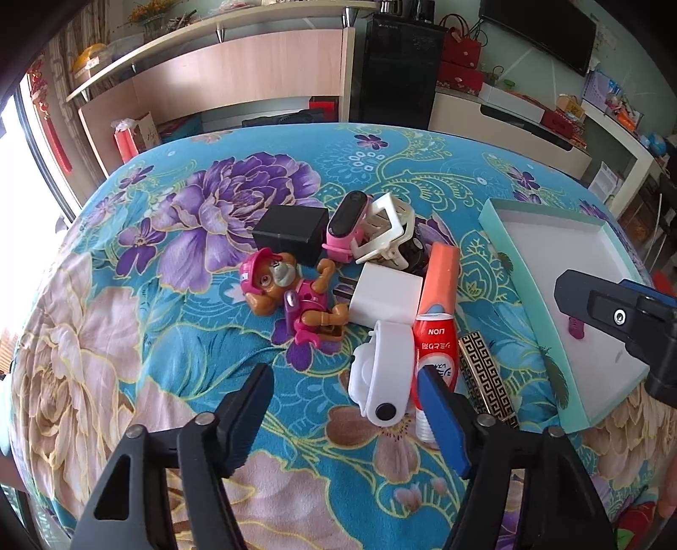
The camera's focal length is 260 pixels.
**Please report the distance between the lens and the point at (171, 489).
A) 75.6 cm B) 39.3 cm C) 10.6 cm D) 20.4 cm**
C

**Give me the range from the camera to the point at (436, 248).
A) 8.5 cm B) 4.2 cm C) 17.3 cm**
C

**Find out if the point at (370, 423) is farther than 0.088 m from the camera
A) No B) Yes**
B

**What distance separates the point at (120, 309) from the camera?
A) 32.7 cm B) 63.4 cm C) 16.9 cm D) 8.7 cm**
C

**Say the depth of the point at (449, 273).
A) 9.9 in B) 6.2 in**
B

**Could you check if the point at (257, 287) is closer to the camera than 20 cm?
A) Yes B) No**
A

